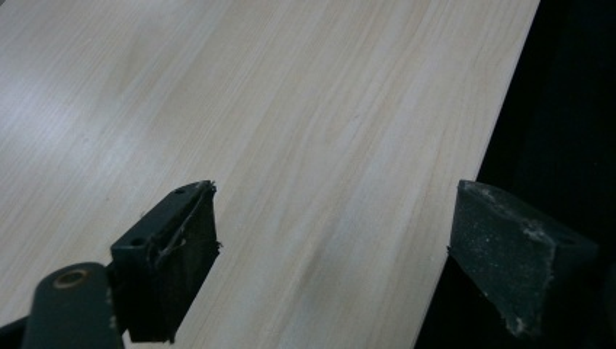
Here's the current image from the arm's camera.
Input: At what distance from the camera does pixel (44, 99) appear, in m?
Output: 0.266
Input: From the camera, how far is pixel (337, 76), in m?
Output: 0.165
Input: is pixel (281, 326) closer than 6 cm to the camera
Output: no
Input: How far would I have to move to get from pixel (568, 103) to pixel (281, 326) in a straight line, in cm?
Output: 14.0
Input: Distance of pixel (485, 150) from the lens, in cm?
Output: 12.4
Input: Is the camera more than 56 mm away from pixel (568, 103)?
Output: yes
